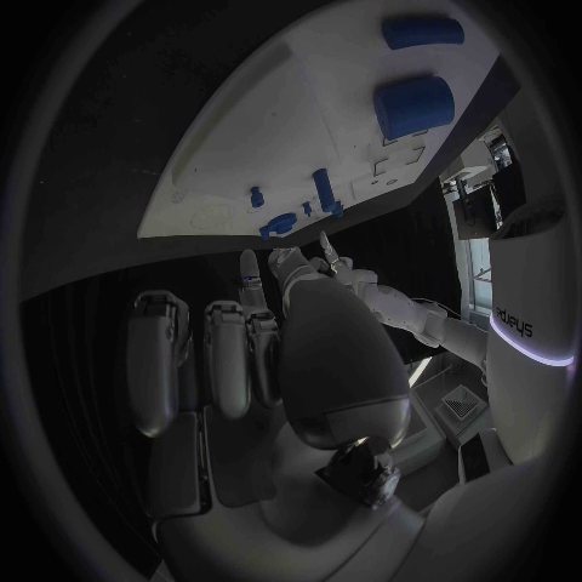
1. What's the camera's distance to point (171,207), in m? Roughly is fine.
0.14 meters
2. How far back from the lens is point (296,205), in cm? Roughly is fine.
27 centimeters
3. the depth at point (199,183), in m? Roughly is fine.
0.11 meters
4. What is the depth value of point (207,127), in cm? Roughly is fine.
7 centimeters
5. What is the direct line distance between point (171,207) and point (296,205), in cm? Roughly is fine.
20 centimeters
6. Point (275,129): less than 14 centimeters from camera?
yes
